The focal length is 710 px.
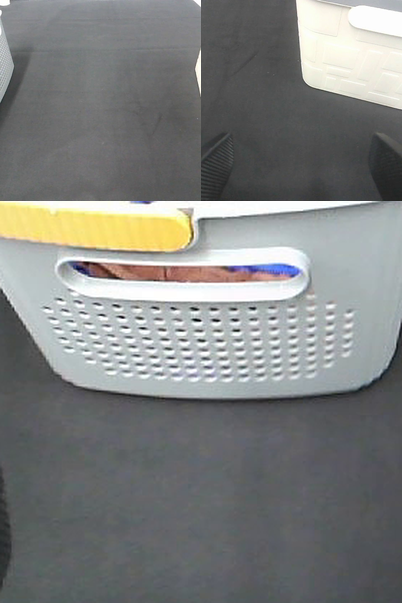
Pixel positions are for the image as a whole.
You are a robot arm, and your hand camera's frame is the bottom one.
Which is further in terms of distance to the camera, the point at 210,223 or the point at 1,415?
the point at 1,415

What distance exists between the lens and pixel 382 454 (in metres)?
0.431

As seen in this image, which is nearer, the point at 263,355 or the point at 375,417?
the point at 263,355

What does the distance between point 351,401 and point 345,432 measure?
0.023 m

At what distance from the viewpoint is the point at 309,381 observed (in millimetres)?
430

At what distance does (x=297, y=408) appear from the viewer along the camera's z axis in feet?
1.489

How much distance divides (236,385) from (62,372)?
0.111 m

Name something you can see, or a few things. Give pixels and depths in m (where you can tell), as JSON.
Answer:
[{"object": "yellow-orange handle", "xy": [48, 209], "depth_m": 0.300}, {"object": "brown cloth", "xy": [177, 270]}, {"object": "grey perforated basket", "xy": [220, 325], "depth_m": 0.376}]

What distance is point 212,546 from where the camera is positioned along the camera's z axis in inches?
16.51

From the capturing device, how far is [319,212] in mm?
293

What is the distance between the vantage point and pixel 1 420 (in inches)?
18.77

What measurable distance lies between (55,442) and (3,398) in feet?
0.168

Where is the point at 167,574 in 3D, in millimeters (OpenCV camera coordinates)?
(-17, 95, 416)

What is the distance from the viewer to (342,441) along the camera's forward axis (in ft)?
1.440

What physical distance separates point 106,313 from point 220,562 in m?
0.153

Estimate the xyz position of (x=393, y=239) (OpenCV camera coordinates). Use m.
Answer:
(0.089, -0.075, 0.315)

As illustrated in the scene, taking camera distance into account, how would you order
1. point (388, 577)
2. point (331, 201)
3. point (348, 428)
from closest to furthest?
point (331, 201), point (388, 577), point (348, 428)

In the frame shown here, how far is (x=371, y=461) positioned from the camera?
1.412ft
